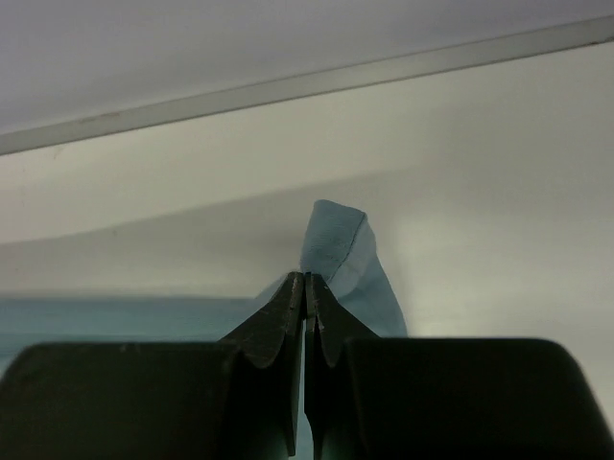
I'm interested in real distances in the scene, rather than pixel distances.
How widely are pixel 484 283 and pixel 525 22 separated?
8.23 inches

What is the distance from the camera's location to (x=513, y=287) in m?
0.272

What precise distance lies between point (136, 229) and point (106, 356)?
1.023ft

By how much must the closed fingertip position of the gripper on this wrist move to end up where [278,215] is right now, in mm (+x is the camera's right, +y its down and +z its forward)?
(-20, -31, 155)

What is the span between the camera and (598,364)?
0.842 ft

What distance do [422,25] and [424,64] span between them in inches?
1.27

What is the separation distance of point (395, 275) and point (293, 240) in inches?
3.28

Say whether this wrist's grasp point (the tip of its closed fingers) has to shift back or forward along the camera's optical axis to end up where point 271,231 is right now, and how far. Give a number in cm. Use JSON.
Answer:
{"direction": "forward", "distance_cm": 15.4}

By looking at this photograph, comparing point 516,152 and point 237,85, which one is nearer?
point 516,152

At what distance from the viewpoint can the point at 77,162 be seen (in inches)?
13.29

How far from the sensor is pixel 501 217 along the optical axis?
0.281 metres

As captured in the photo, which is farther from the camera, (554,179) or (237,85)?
(237,85)

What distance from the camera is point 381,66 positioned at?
0.314 meters

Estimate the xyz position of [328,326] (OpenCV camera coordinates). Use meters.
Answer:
(0.006, 0.023, 0.089)

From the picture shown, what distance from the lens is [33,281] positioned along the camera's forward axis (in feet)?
1.070

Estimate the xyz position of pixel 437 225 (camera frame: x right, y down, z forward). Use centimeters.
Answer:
(10.2, -0.2, 28.6)

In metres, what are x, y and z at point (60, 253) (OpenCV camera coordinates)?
(-0.211, 0.022, 0.326)

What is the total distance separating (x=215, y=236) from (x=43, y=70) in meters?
0.173

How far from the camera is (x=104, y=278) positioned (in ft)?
1.040

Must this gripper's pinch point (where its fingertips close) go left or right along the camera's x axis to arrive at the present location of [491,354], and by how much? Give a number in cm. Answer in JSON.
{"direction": "right", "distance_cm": 1.6}

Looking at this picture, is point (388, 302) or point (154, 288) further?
point (154, 288)

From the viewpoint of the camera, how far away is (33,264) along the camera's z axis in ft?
1.078

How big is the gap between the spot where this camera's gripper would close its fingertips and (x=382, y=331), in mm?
142

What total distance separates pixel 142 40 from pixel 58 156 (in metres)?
0.155

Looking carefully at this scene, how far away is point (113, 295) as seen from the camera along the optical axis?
1.026 ft
